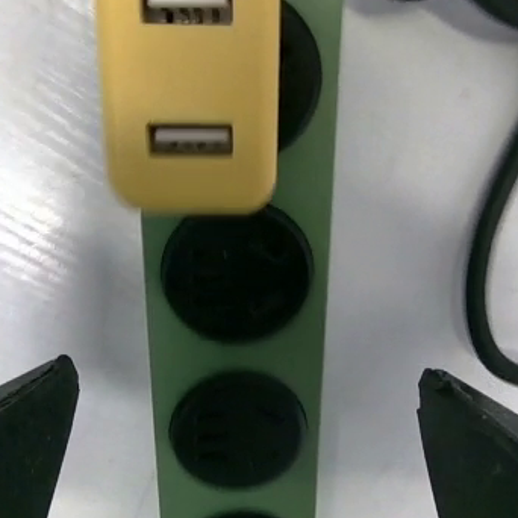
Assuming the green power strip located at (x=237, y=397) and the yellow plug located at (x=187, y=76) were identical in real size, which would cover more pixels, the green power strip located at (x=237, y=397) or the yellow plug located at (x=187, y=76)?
the yellow plug
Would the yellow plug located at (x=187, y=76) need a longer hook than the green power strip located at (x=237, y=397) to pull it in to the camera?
no
